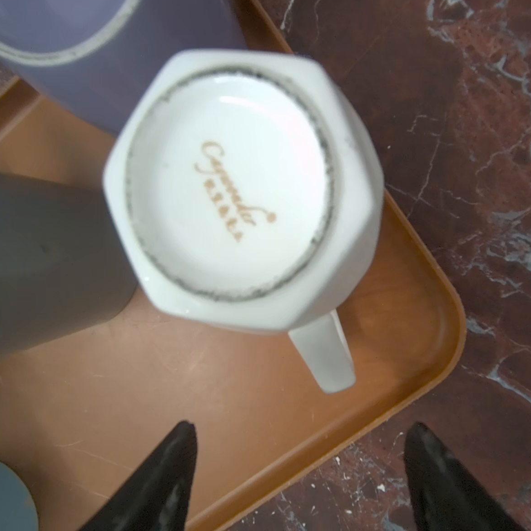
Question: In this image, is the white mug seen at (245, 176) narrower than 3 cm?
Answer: No

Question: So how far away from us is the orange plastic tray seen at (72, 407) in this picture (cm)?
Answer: It's 19.8 cm away.

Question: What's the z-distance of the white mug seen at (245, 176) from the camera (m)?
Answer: About 0.068 m from the camera.

